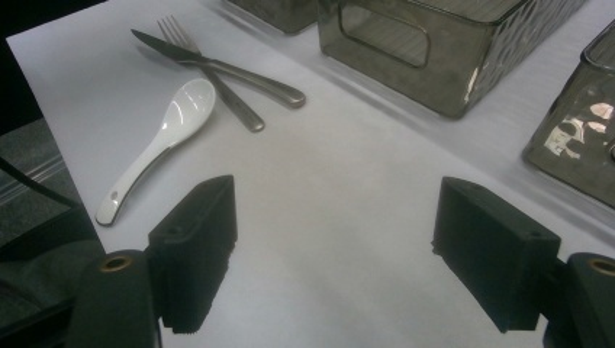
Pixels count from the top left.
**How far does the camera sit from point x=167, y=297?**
Around 0.068 meters

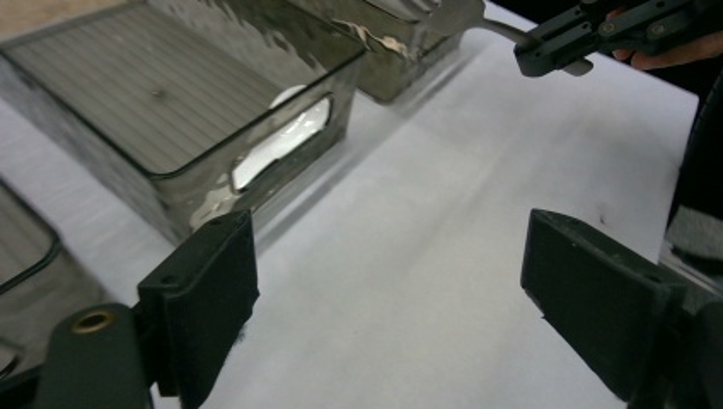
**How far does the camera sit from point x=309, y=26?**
Around 0.250 meters

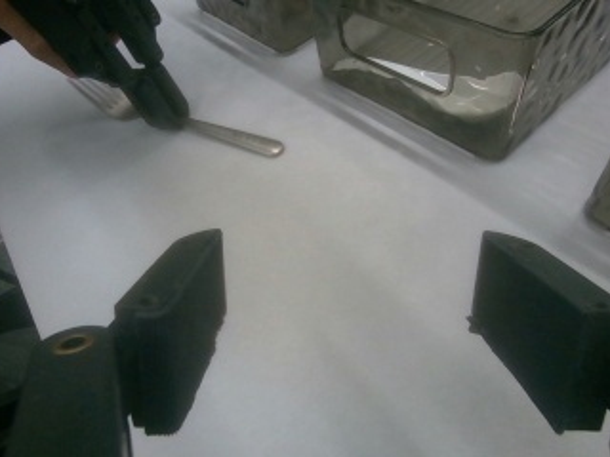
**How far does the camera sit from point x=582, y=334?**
Around 0.067 meters

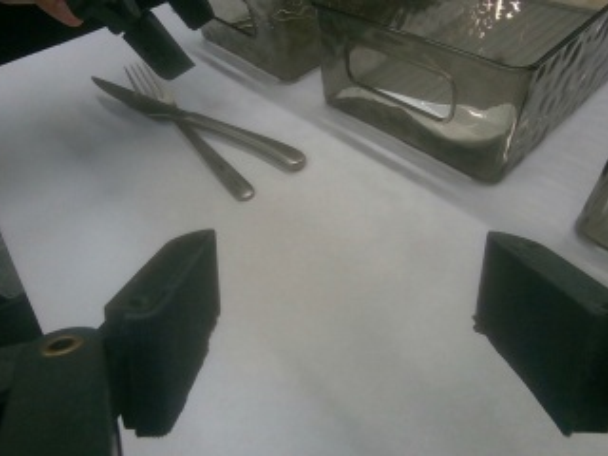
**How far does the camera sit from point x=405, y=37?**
Around 0.225 meters

